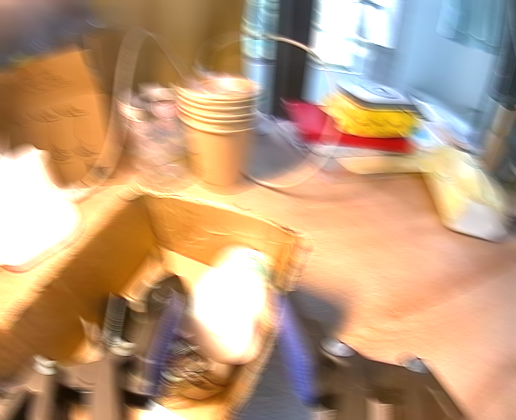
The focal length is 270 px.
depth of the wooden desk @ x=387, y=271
Looking through the camera, the wooden desk @ x=387, y=271 is about 9.1 inches away.

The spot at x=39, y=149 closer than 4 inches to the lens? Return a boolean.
False

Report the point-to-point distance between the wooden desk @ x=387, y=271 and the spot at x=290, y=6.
Measured in 3D, the distance from the wooden desk @ x=387, y=271 to the spot at x=290, y=6 is 17.4 inches.

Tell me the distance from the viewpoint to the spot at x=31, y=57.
The distance from the camera to the spot at x=31, y=57 is 8.1 inches.

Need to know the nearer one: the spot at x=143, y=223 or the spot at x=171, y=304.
In the depth comparison of the spot at x=143, y=223 and the spot at x=171, y=304, the closer one is the spot at x=171, y=304.

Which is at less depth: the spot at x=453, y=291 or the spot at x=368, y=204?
From the camera's viewpoint, the closer of the spot at x=453, y=291 and the spot at x=368, y=204 is the spot at x=453, y=291.

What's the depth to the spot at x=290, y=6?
The range from the camera to the spot at x=290, y=6 is 14.9 inches.

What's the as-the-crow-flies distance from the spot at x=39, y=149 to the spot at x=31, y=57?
A straight line from the spot at x=39, y=149 to the spot at x=31, y=57 would be 5.3 inches long.

